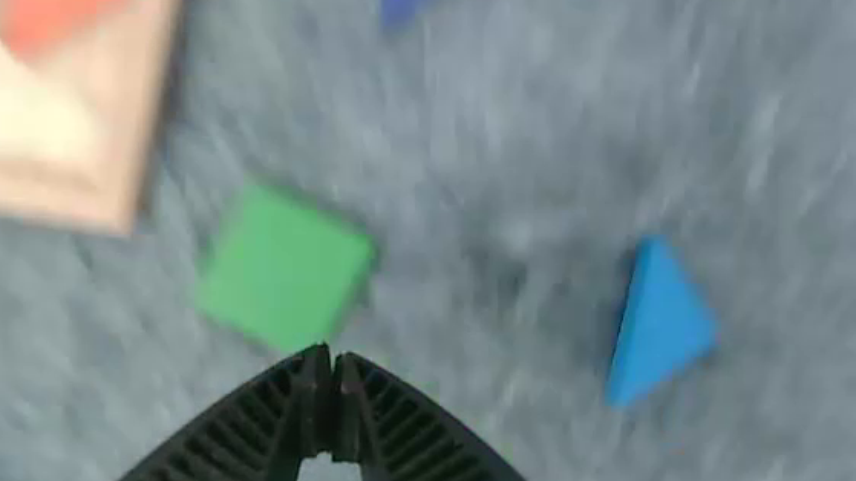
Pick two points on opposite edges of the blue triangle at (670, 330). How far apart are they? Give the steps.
Actual size ~ 2.6 cm
Edges: (621, 319), (714, 340)
Size in the image = sqrt((714 - 621)**2 + (340 - 319)**2) = 95 px
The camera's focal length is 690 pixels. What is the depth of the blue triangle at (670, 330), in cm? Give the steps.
Depth = focal length * actual size / size in the image = 690 * 2.6 / 95 = 18.9 cm
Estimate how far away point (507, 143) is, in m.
0.18
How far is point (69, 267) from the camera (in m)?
0.18
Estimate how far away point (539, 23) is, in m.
0.18
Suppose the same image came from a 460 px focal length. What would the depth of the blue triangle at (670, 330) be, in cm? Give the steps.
Depth = focal length * actual size / size in the image = 460 * 2.6 / 95 = 12.6 cm
